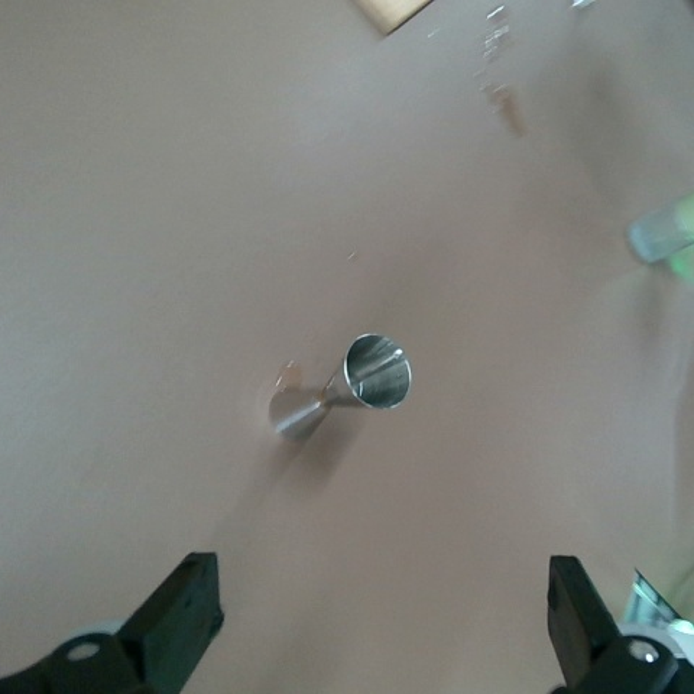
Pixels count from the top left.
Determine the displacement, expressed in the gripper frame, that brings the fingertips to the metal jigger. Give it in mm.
Move the gripper 20 millimeters left, 31 millimeters up and 190 millimeters forward.
